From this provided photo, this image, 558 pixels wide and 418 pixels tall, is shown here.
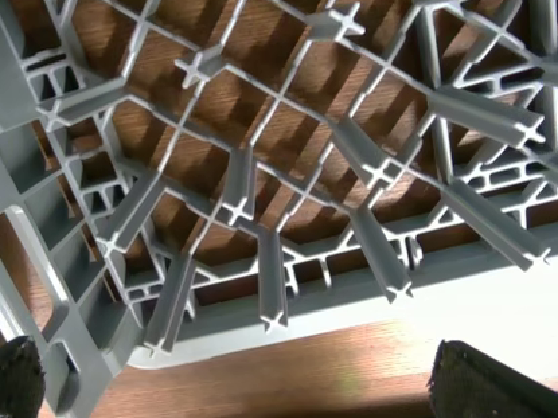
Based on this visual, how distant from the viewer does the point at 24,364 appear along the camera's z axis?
0.083 meters

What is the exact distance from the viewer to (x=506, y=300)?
0.985ft

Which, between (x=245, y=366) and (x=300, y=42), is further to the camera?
(x=245, y=366)

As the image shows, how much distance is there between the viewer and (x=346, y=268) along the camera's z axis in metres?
0.275

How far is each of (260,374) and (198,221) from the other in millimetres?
129

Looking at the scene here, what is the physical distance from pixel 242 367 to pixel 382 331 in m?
0.102

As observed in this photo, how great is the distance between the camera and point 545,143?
0.806ft

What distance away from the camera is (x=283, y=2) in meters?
0.208

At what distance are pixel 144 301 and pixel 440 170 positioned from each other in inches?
7.68

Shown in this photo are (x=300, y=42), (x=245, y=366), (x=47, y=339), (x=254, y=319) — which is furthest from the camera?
(x=245, y=366)

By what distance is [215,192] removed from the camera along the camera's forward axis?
258 mm

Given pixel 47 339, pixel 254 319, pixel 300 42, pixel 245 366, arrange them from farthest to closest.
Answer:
1. pixel 245 366
2. pixel 254 319
3. pixel 300 42
4. pixel 47 339

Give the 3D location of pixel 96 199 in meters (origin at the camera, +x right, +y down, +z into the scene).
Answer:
(-0.108, -0.006, 0.248)

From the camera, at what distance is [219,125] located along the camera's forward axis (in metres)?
0.244

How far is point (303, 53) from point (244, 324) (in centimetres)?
15.7

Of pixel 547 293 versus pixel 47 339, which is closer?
pixel 47 339

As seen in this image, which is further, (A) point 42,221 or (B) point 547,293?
(B) point 547,293

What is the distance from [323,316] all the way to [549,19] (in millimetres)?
188

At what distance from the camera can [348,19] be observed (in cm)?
14.0

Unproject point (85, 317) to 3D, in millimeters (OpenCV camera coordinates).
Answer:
(-104, 59, 227)

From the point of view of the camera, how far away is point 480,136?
0.815 feet

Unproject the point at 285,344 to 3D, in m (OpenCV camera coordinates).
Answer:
(0.004, 0.095, 0.309)

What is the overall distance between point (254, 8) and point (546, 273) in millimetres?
216
